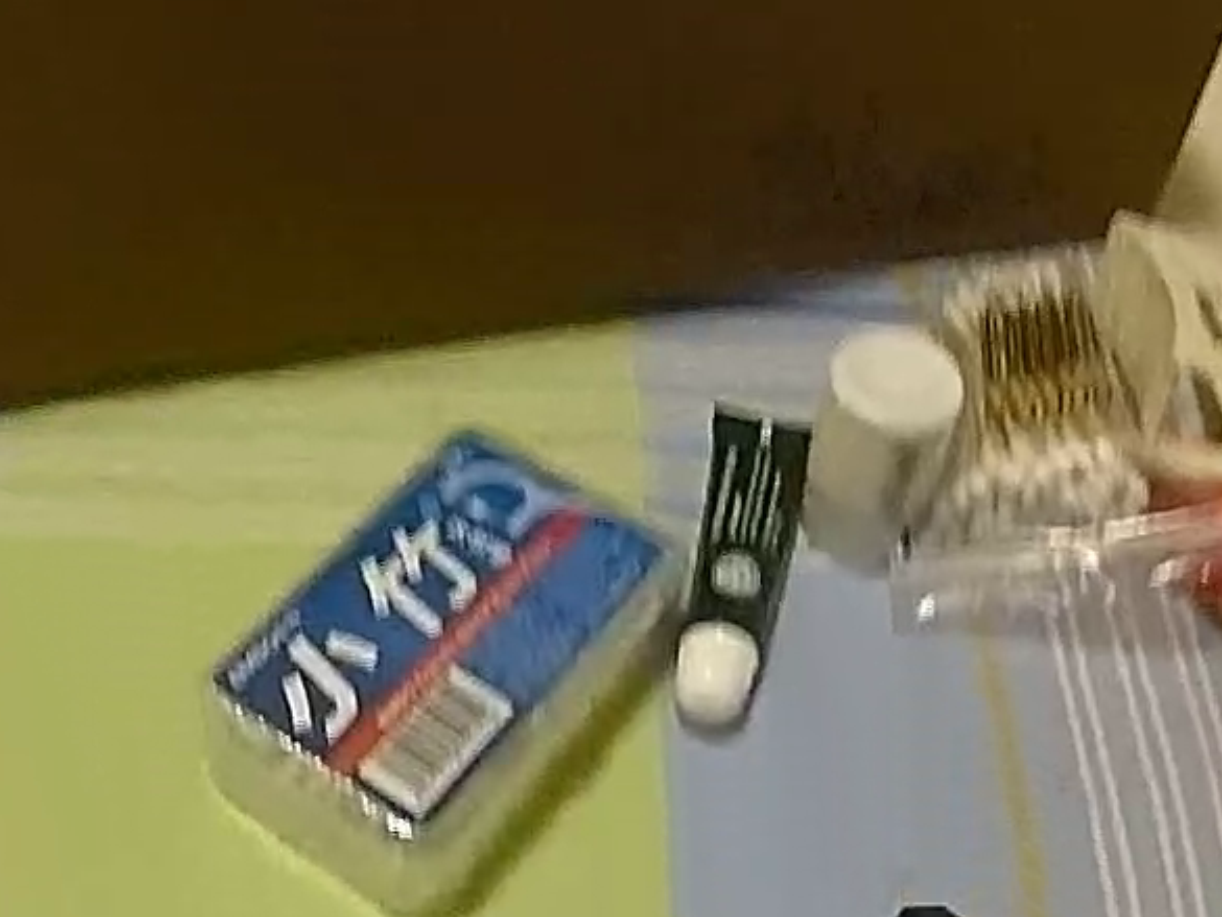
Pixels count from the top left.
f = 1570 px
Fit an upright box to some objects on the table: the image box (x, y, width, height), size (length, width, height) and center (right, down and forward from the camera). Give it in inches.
blue and white box: [209, 432, 470, 485]; [3.2, 2.2, 1.1]; [-1.2, 1.6, 11.0] in

